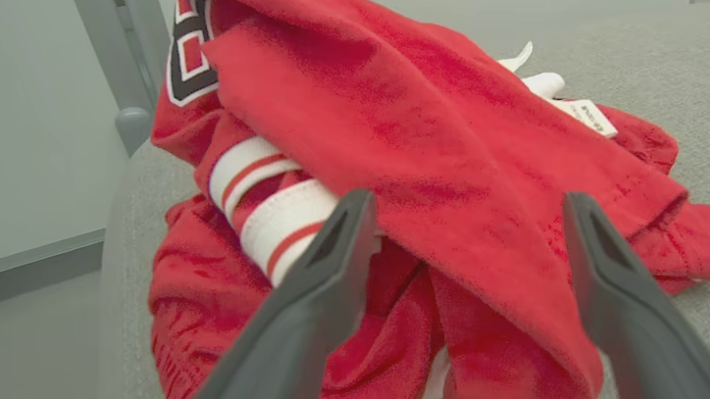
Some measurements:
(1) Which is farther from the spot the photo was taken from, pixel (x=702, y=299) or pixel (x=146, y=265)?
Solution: pixel (x=146, y=265)
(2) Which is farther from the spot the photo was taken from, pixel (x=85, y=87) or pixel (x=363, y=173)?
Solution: pixel (x=85, y=87)
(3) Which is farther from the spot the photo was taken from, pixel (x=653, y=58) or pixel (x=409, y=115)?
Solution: pixel (x=653, y=58)
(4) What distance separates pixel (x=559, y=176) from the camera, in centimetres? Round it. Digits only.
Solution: 17
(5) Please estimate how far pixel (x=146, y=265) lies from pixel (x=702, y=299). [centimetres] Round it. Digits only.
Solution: 26
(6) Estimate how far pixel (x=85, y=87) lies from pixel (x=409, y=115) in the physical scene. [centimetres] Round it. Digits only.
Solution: 56
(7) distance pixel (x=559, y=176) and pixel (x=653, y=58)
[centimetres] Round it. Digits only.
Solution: 27
